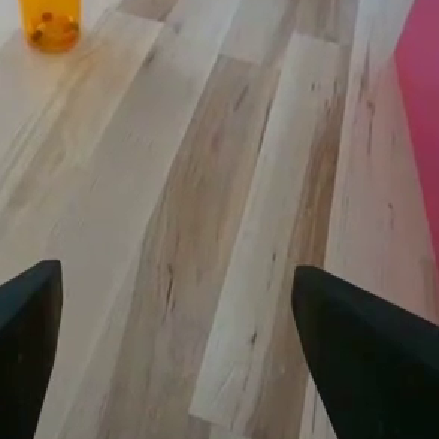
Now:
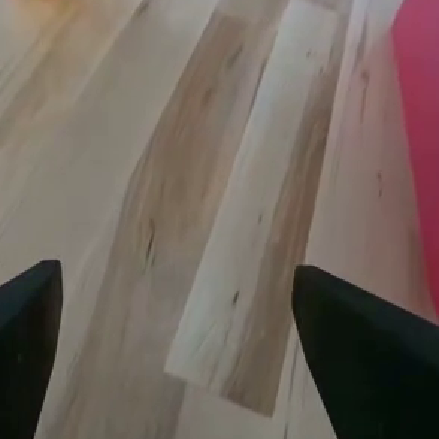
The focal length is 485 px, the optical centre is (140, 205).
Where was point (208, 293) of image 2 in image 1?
[227, 334]
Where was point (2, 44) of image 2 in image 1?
[21, 105]
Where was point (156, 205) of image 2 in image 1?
[172, 250]
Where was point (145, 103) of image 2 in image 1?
[157, 151]
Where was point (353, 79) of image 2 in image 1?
[358, 110]
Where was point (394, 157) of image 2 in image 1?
[404, 185]
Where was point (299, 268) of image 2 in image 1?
on the gripper
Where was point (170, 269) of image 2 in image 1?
[190, 312]
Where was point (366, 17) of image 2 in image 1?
[368, 46]
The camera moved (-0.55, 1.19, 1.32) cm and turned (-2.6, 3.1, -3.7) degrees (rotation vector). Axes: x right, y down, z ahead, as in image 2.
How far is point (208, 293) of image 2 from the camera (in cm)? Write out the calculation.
Match in image 1: (227, 334)
Lens distortion: small
Corrected for the turn = (227, 334) rotated by (2.6, -3.1, 3.7) degrees = (192, 314)
Parallax in y = 314 − 293 = 21 px
Pixels from centre = 314 − 205 = 109 px
Depth = (focal length × move down − pixels from centre × move ahead) ÷ parallax = (485 × 1.19 − 109 × 1.32) ÷ 21 = (577.15 − 143.88) ÷ 21 = 433.27 ÷ 21 = 20.6 cm
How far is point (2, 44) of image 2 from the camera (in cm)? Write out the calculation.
Match in image 1: (21, 105)
Lens distortion: small
Corrected for the turn = (21, 105) rotated by (2.6, -3.1, 3.7) degrees = (-1, 72)
Parallax in y = 72 − 44 = 28 px
Pixels from centre = 72 − 205 = -133 px
Depth = (focal length × move down − pixels from centre × move ahead) ÷ parallax = (485 × 1.19 − (-133) × 1.32) ÷ 28 = (577.15 − (-175.56)) ÷ 28 = 752.71 ÷ 28 = 26.9 cm
